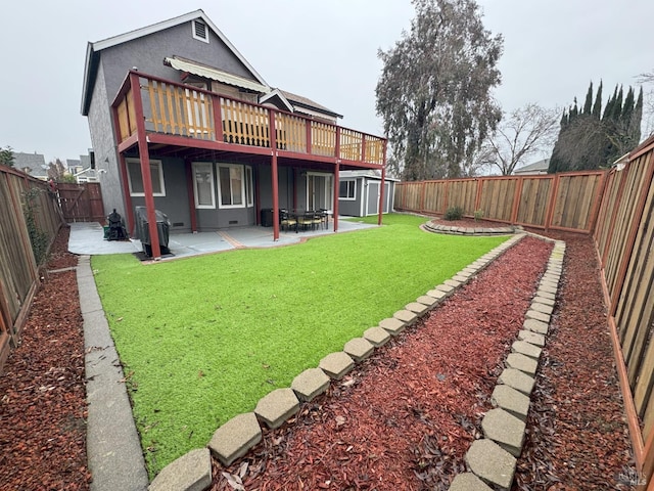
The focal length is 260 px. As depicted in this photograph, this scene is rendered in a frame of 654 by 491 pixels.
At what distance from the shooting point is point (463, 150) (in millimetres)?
19578

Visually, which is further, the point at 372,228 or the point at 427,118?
the point at 427,118

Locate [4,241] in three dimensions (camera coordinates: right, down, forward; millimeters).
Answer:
(-3644, -40, 2984)

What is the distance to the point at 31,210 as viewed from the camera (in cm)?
462

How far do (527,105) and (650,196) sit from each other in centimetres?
2873

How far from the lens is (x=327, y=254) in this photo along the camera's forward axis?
6.44 metres

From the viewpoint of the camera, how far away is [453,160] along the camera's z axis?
19750 millimetres

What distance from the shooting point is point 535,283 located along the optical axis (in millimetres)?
4438

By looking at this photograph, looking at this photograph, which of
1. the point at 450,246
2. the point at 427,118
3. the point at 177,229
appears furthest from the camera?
the point at 427,118

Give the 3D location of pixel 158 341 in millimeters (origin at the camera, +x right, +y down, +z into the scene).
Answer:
(-1745, 992, 2740)

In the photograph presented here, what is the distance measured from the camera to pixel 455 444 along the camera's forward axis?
166 cm

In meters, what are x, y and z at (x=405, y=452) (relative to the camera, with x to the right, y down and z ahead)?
(0.47, 1.25, 1.60)

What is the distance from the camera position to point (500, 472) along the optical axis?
146 centimetres

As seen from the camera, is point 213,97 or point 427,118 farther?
point 427,118

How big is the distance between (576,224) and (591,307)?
21.9ft

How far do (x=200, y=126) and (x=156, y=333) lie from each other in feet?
16.9

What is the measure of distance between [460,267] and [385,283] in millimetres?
1964

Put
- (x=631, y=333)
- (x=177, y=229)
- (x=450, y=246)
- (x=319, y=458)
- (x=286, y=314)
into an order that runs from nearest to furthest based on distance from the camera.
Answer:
(x=319, y=458)
(x=631, y=333)
(x=286, y=314)
(x=450, y=246)
(x=177, y=229)

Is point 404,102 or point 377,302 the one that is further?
point 404,102

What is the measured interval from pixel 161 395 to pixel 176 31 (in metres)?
11.8

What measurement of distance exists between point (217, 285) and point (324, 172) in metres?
10.2

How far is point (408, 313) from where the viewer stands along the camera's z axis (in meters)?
3.28

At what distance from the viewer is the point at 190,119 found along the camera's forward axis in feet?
22.1
